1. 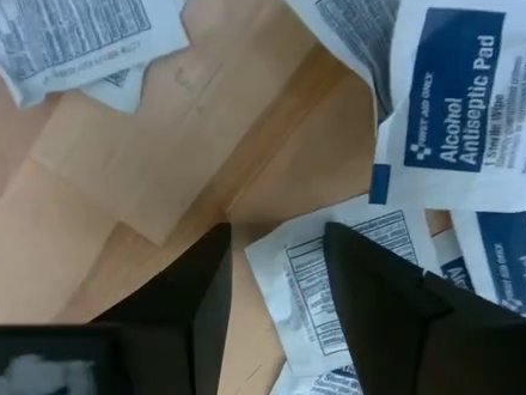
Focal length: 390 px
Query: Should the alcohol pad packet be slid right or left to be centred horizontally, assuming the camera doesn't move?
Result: Left
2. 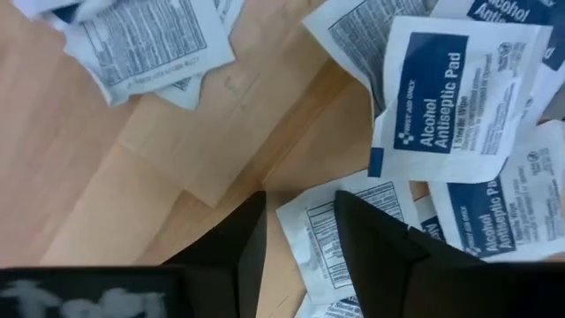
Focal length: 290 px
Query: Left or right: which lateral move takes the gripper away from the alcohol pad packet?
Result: Left
